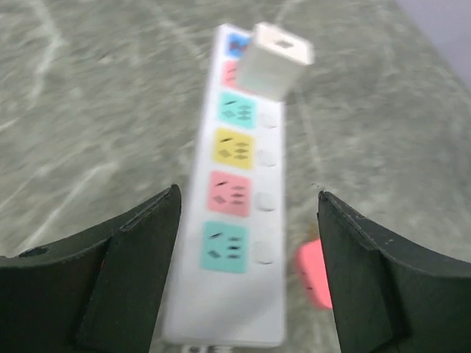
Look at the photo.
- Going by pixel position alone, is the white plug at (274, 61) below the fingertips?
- no
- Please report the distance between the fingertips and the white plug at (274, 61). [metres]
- 0.163 metres
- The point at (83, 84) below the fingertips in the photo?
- no
